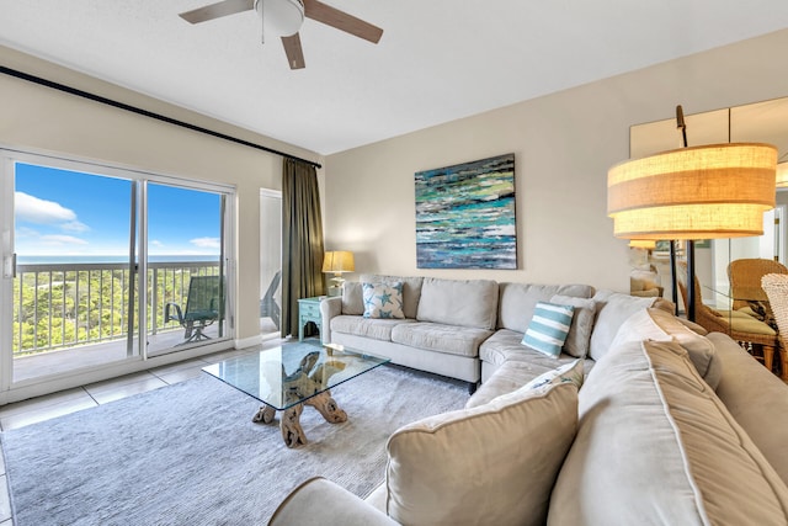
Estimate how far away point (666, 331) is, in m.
1.051
